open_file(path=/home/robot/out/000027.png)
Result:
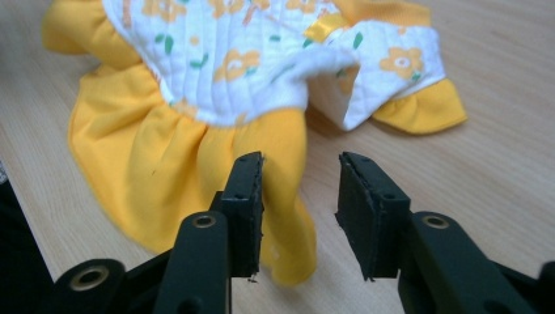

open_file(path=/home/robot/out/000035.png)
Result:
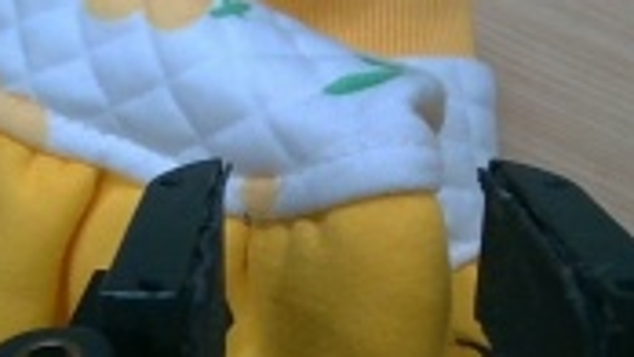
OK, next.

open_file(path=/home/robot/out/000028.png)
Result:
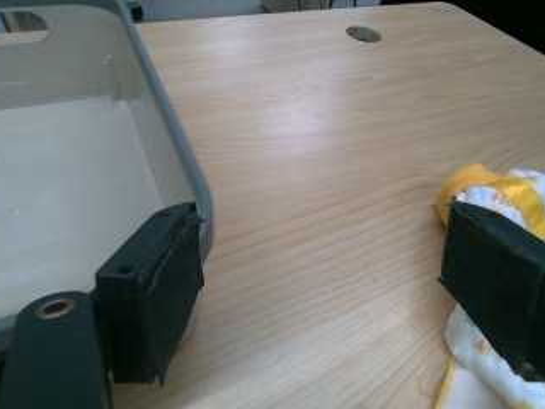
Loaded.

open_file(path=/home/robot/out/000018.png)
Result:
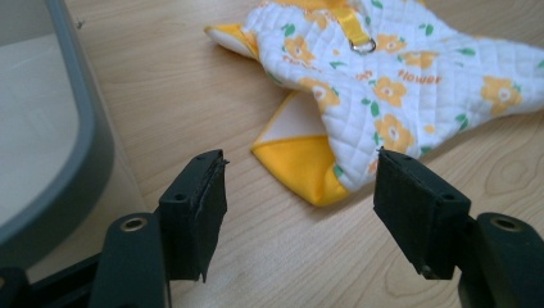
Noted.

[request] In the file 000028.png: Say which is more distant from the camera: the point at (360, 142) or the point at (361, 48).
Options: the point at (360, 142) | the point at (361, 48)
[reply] the point at (361, 48)
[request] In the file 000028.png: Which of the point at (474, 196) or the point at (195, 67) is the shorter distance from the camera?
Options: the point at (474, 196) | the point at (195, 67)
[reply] the point at (474, 196)
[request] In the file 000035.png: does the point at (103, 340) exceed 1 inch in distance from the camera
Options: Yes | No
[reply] Yes
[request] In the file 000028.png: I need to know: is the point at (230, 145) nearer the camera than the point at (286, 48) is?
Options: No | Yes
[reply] Yes
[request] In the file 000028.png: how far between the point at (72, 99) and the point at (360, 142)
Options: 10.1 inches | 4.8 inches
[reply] 10.1 inches
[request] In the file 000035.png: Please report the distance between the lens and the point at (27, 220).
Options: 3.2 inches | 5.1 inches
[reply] 5.1 inches
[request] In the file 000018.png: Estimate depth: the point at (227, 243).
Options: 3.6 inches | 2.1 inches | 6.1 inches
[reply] 6.1 inches
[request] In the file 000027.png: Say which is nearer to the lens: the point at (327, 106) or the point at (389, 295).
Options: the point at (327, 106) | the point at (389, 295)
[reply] the point at (389, 295)
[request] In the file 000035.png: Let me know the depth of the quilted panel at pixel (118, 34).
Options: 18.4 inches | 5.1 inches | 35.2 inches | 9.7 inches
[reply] 5.1 inches
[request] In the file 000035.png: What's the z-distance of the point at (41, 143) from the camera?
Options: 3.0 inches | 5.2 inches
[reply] 5.2 inches
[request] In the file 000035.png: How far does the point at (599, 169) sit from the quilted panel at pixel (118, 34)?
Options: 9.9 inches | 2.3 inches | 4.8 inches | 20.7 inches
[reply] 4.8 inches
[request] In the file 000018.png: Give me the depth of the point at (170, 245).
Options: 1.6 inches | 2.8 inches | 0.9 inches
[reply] 2.8 inches
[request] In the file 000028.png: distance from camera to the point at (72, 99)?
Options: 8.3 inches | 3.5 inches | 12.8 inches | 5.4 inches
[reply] 12.8 inches
